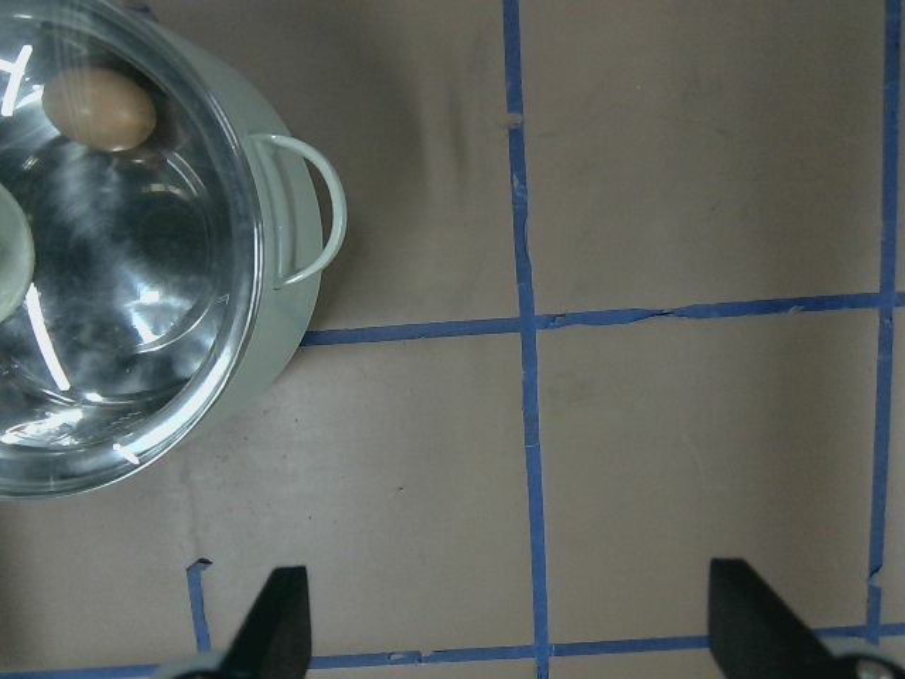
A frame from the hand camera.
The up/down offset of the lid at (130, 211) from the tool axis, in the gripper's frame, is 107 millimetres up.
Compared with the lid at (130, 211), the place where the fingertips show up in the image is lower.
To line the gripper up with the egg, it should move 203 millimetres left and 160 millimetres up.
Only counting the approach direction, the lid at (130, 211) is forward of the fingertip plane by 241 millimetres.
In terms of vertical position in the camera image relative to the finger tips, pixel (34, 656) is further down.
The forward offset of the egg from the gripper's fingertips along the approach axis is 208 millimetres.
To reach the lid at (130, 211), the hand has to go left.
